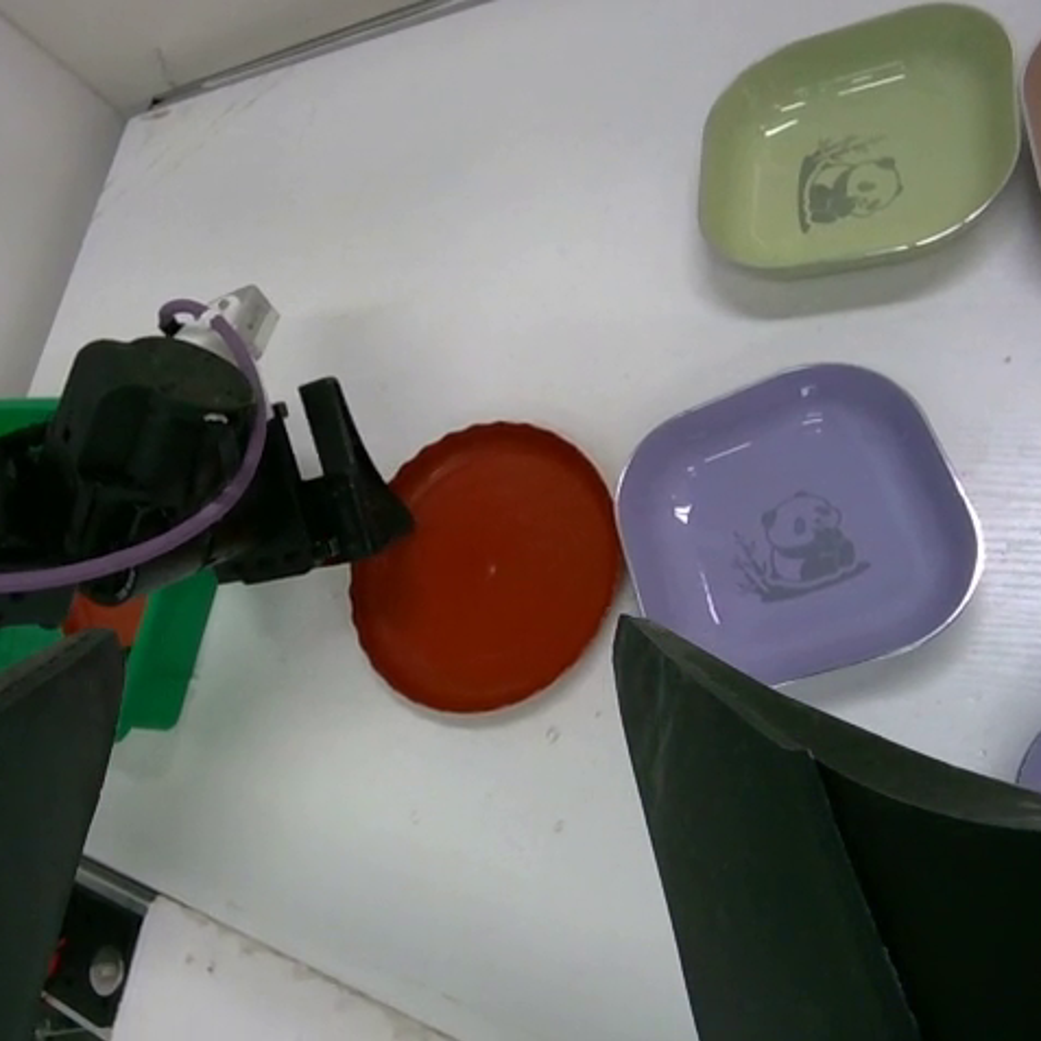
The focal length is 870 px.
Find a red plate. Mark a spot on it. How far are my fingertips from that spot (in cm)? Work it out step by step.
Where the fingertips would meet: pixel (366, 641), depth ≈ 14.9 cm
Red plate: pixel (476, 609), depth ≈ 49.8 cm
Forward = object depth - fingertip depth = 49.8 - 14.9 = 34.9 cm
Right of the fingertips ≈ 5.1 cm
Down from the fingertips ≈ 2.7 cm
Straight-line distance = sqrt(forward^2 + right^2 + down^2) = sqrt(34.9^2 + 5.1^2 + 2.7^2) = 35.4 cm
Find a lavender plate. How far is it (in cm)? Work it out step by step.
Position in the image: (797, 518)
Edge pixels: (749, 387), (842, 664)
Apparent span = sqrt((842 - 749)^2 + (664 - 387)^2) = 292 px
Actual span ≈ 13.9 cm
Depth = focal length * actual span / apparent span = 870 * 13.9 / 292 = 41.4 cm
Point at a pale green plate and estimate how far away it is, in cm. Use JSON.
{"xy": [865, 140], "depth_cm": 45.6}
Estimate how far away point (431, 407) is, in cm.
56.7
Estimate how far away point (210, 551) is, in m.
0.410
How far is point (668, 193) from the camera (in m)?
0.519
